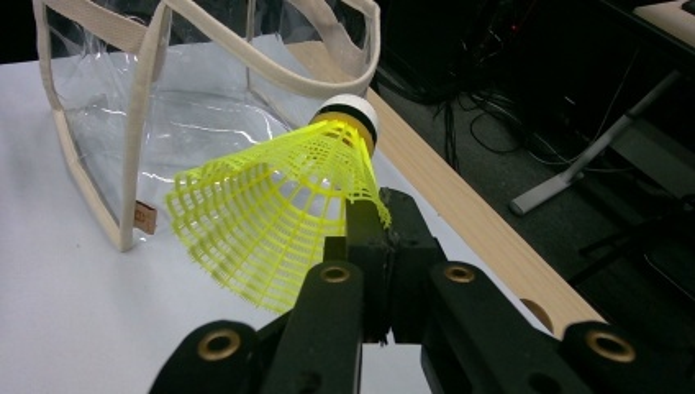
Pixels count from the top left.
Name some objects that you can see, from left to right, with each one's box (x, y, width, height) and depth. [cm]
1. clear plastic bag: [34, 0, 345, 250], 22.9 cm
2. black cable: [374, 67, 88, 38], 173.9 cm
3. black cable: [434, 100, 27, 72], 169.4 cm
4. black cable: [459, 89, 67, 65], 182.3 cm

